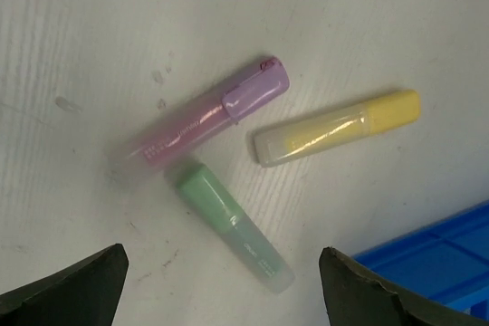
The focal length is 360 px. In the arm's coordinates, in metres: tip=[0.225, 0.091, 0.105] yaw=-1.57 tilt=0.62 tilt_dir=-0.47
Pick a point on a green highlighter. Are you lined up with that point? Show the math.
Green highlighter: at (201, 188)
Where the gripper would land if lowered straight down: (187, 196)
Error right in the image ≈ 0.008 m
Error up in the image ≈ 0.005 m
Image right, in the arm's axes = (cos(yaw), sin(yaw)) = (cos(-1.57), sin(-1.57)) = (0.001, -1.000)
Image up, in the arm's axes = (-sin(yaw), cos(yaw)) = (1.000, 0.001)
Move = error right · image right + error up · image up = 0.008 · (0.001, -1.000) + 0.005 · (1.000, 0.001) = (0.005, -0.008) m
New position = tip + move = (0.225, 0.091) + (0.005, -0.008) = (0.230, 0.083) m
Distance to move = √(0.005² + (-0.008)²) = 0.009 m
Lined up (within 0.02 m)? 0.009 < 0.02, so yes
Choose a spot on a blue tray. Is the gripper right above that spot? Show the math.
Blue tray: at (465, 259)
Where the gripper would land if lowered straight down: (187, 196)
Error right in the image ≈ 0.191 m
Error up in the image ≈ -0.051 m
Image right, in the arm's axes = (cos(yaw), sin(yaw)) = (cos(-1.57), sin(-1.57)) = (0.001, -1.000)
Image up, in the arm's axes = (-sin(yaw), cos(yaw)) = (1.000, 0.001)
Move = error right · image right + error up · image up = 0.191 · (0.001, -1.000) + (-0.051) · (1.000, 0.001) = (-0.051, -0.191) m
New position = tip + move = (0.225, 0.091) + (-0.051, -0.191) = (0.174, -0.100) m
Distance to move = √((-0.051)² + (-0.191)²) = 0.198 m
Lined up (within 0.02 m)? 0.198 ≥ 0.02, so no
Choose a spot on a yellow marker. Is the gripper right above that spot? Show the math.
Yellow marker: at (282, 145)
Where the gripper would land if lowered straight down: (187, 196)
Error right in the image ≈ 0.062 m
Error up in the image ≈ 0.029 m
Image right, in the arm's axes = (cos(yaw), sin(yaw)) = (cos(-1.57), sin(-1.57)) = (0.001, -1.000)
Image up, in the arm's axes = (-sin(yaw), cos(yaw)) = (1.000, 0.001)
Move = error right · image right + error up · image up = 0.062 · (0.001, -1.000) + 0.029 · (1.000, 0.001) = (0.029, -0.062) m
New position = tip + move = (0.225, 0.091) + (0.029, -0.062) = (0.254, 0.029) m
Distance to move = √(0.029² + (-0.062)²) = 0.068 m
Lined up (within 0.02 m)? 0.068 ≥ 0.02, so no
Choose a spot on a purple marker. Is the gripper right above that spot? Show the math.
Purple marker: at (253, 87)
Where the gripper would land if lowered straight down: (187, 196)
Error right in the image ≈ 0.040 m
Error up in the image ≈ 0.064 m
Image right, in the arm's axes = (cos(yaw), sin(yaw)) = (cos(-1.57), sin(-1.57)) = (0.001, -1.000)
Image up, in the arm's axes = (-sin(yaw), cos(yaw)) = (1.000, 0.001)
Move = error right · image right + error up · image up = 0.040 · (0.001, -1.000) + 0.064 · (1.000, 0.001) = (0.064, -0.040) m
New position = tip + move = (0.225, 0.091) + (0.064, -0.040) = (0.289, 0.051) m
Distance to move = √(0.064² + (-0.040)²) = 0.075 m
Lined up (within 0.02 m)? 0.075 ≥ 0.02, so no
